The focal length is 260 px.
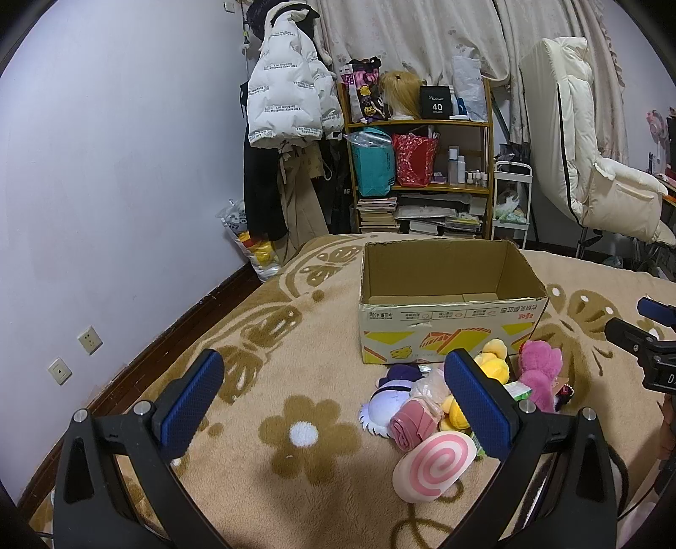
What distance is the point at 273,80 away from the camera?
773 mm

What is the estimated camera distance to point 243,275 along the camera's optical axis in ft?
4.638

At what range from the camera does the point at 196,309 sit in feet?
3.769

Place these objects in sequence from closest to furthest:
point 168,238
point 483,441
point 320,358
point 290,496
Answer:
point 483,441 → point 290,496 → point 320,358 → point 168,238

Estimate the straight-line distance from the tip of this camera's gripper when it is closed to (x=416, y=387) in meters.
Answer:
0.161

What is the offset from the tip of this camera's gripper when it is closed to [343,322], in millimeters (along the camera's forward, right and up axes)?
(284, 15, -41)

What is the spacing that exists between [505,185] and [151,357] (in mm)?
1909

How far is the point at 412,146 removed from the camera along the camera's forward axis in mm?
1039

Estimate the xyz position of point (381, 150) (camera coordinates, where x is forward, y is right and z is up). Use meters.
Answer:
(1.045, 0.207, 0.552)

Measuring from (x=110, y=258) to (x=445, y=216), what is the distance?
1.496 meters

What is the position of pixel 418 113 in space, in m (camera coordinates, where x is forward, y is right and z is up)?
(1.000, 0.392, 0.754)

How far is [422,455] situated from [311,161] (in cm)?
123.7

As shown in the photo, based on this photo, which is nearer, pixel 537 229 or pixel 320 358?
pixel 320 358

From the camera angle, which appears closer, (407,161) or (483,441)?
(483,441)

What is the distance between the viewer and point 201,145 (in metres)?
1.021

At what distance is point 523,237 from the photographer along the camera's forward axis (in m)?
1.034

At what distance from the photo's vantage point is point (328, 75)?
0.914m

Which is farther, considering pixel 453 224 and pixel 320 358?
pixel 453 224

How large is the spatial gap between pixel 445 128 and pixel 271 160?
895 mm

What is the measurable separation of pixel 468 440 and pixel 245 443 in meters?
0.241

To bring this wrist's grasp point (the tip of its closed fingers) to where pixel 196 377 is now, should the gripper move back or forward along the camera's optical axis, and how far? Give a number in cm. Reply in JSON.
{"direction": "back", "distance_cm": 5.1}

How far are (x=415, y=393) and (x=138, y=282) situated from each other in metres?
1.098

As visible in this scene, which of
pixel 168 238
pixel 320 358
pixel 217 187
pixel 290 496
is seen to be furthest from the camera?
pixel 217 187

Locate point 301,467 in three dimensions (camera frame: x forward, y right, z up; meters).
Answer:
(0.219, -0.034, -0.203)

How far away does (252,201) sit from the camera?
3.683 ft

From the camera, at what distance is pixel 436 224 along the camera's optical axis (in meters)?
1.213

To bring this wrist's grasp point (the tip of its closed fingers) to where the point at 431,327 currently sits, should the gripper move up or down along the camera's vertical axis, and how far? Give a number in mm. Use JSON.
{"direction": "down", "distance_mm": 26}
